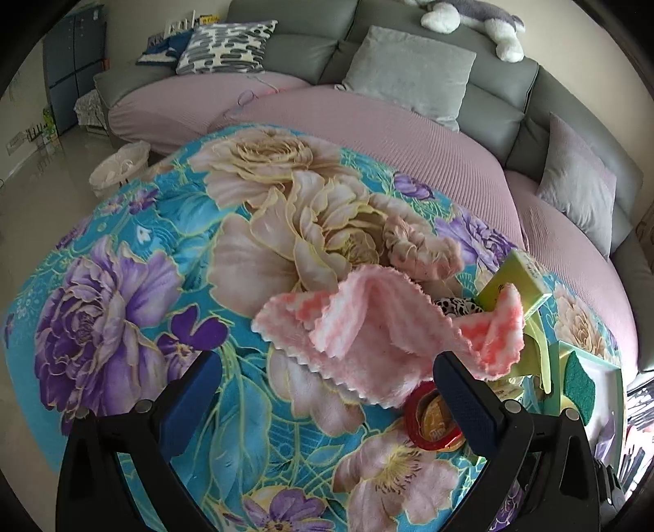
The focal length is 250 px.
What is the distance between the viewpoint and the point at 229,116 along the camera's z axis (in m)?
0.482

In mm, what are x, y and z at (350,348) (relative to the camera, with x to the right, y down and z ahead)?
(20, 55, 202)

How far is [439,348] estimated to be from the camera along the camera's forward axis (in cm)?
14.7

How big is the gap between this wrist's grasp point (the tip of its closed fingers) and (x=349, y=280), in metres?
0.058

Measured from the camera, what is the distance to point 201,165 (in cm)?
29.0

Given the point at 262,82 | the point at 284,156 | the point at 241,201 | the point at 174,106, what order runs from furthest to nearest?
the point at 262,82 → the point at 174,106 → the point at 284,156 → the point at 241,201

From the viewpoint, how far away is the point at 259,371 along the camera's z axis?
18.0cm

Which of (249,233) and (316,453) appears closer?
(316,453)

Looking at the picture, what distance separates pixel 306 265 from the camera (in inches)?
9.29

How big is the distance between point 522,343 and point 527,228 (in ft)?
1.664

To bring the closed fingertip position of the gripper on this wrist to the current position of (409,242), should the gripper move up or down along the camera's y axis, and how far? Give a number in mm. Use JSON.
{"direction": "up", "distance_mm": 74}

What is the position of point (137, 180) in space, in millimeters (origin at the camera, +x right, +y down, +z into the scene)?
(-271, -146, 264)

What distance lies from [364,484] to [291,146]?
428 mm

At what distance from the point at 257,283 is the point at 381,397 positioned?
14.2 centimetres

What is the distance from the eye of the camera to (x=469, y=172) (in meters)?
0.445

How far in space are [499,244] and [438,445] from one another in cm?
31.3

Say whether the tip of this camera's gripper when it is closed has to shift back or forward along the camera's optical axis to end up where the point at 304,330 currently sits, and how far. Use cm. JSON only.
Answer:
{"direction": "forward", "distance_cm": 6.6}

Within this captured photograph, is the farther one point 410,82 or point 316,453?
point 410,82

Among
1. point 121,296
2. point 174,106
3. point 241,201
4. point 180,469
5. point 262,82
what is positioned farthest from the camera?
point 262,82

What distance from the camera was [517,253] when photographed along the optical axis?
0.157m

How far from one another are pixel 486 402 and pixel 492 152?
3.199 ft

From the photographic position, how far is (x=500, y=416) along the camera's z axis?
0.190 ft

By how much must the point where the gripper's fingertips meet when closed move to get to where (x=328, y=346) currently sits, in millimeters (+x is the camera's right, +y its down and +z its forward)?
(2, 12, 49)

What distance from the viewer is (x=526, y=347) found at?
6.19 inches

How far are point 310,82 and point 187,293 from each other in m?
1.029

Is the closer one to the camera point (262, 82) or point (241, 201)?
point (241, 201)

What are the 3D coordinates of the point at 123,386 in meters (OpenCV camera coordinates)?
(-0.168, 0.087, 0.144)
